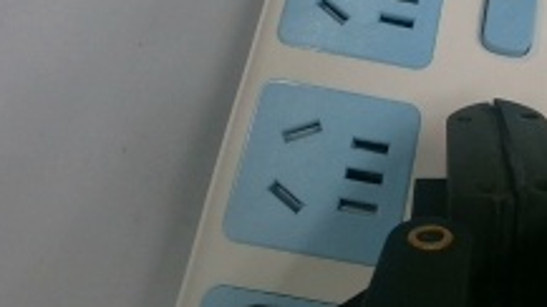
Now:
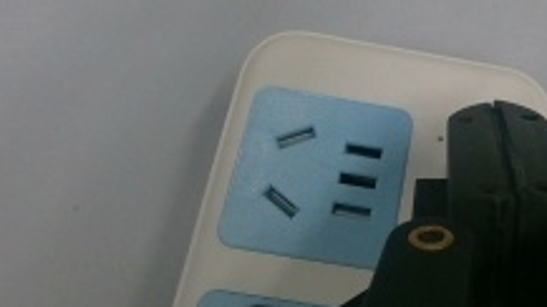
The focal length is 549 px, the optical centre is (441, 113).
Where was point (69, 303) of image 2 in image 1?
[135, 125]
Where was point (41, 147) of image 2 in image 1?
out of view
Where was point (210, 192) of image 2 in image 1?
[269, 5]
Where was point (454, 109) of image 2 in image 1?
moved
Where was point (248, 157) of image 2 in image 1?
out of view
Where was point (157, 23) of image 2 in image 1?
out of view
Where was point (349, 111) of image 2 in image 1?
out of view
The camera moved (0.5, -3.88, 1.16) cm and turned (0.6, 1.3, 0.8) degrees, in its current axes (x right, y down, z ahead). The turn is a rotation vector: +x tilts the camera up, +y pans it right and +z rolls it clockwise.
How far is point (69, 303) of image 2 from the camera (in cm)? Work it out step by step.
Match in image 1: (135, 125)
Lens distortion: small
With the camera's turn undone = (135, 125) rotated by (-0.6, -1.3, -0.8) degrees = (119, 135)
Parallax in y = 135 - 303 = -168 px
Pixels from centre = 135 - 113 = 22 px
Depth = (focal length * move down - pixels from centre * move ahead) / parallax = (549 * (-3.88) - 22 * 1.16) / (-168) = (-2130.12 - 25.52) / (-168) = -2155.64 / (-168) = 12.8 cm
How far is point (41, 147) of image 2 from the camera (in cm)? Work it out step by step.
Match in image 1: out of view, so can't triangulate
Depth by eye: about 13.6 cm
